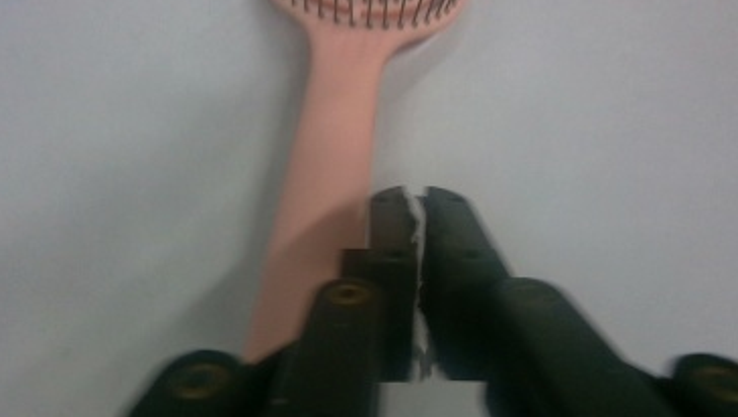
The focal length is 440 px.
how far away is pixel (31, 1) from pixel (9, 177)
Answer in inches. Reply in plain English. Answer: That's roughly 2.3 inches.
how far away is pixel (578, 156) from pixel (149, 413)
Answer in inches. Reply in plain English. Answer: That's roughly 5.8 inches.
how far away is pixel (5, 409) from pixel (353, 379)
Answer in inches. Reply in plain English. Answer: That's roughly 5.1 inches.
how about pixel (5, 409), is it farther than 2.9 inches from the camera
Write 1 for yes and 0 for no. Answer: 1
